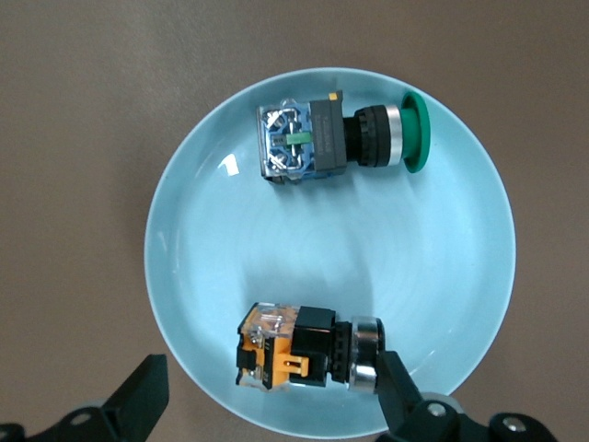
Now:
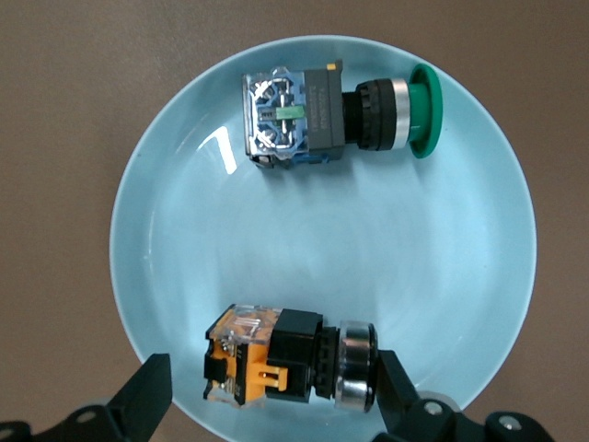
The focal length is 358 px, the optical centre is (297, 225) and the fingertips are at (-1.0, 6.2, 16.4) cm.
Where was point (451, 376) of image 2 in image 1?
[445, 360]
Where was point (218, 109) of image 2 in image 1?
[233, 133]
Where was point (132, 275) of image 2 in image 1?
[164, 280]
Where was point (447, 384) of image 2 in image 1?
[442, 368]
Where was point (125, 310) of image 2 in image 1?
[158, 310]
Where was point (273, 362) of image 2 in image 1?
[296, 353]
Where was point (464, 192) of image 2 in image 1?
[452, 200]
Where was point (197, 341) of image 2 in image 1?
[220, 335]
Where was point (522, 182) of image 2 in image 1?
[502, 191]
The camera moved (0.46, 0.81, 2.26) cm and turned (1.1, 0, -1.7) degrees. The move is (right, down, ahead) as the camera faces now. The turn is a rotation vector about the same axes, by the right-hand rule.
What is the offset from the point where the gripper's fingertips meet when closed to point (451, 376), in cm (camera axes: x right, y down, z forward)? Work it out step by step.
Same point in image 1: (445, 360)
Lens distortion: small
Corrected for the turn = (445, 360) rotated by (-1.1, 0, 1.7) degrees = (442, 372)
Disparity in x = 442 - 451 = -9 px, too small to triangulate
Depth by eye ≈ 16.2 cm
Right of the camera = (x - centre x) × depth / focal length = (451 - 297) × 16.2 / 358 = 7.0 cm
Down from the camera = (y - centre y) × depth / focal length = (376 - 225) × 16.2 / 358 = 6.8 cm
From the fingertips = (right, down, depth) - fingertips = (7.0, 6.8, 16.2) - (-1.0, 6.2, 16.4) = (8.0, 0.6, -0.2) cm
Between the fingers? no
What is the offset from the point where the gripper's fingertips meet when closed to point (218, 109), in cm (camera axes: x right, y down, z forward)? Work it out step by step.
Same point in image 1: (233, 133)
Lens distortion: small
Corrected for the turn = (233, 133) rotated by (-1.1, 0, 1.7) degrees = (236, 138)
Disparity in y = 138 - 109 = 29 px
Pixels from centre = 138 - 225 = -87 px
Depth = (focal length × move down - pixels from centre × move ahead) / disparity = (358 × 0.81 - (-87) × 2.26) / 29 = (289.98 - (-196.62)) / 29 = 486.6 / 29 = 16.8 cm
Right of the camera = (x - centre x) × depth / focal length = (218 - 297) × 16.8 / 358 = -3.7 cm
Down from the camera = (y - centre y) × depth / focal length = (109 - 225) × 16.8 / 358 = -5.4 cm
From the fingertips = (right, down, depth) - fingertips = (-3.7, -5.4, 16.8) - (-1.0, 6.2, 16.4) = (-2.7, -11.6, 0.4) cm
Between the fingers? no
